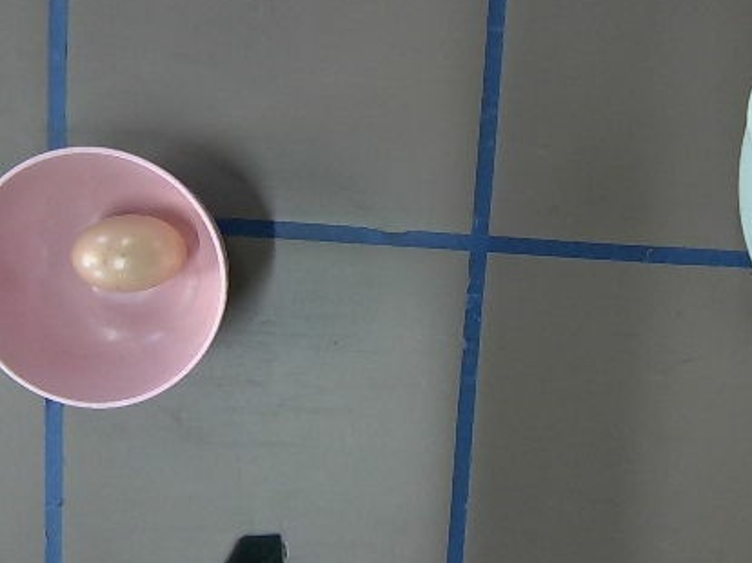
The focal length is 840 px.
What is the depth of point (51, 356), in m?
0.46
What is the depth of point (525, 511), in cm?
50.7
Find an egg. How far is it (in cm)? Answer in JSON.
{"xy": [128, 253], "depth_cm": 44.2}
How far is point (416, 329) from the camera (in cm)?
49.2
